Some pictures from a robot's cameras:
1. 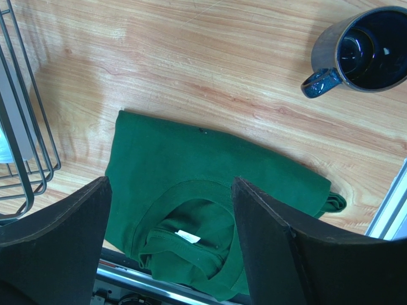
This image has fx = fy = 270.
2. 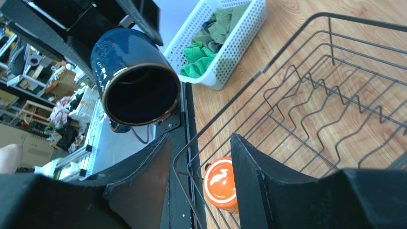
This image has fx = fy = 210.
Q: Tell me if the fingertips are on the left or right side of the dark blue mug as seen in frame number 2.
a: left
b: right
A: b
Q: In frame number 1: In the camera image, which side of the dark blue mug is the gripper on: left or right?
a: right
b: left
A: b
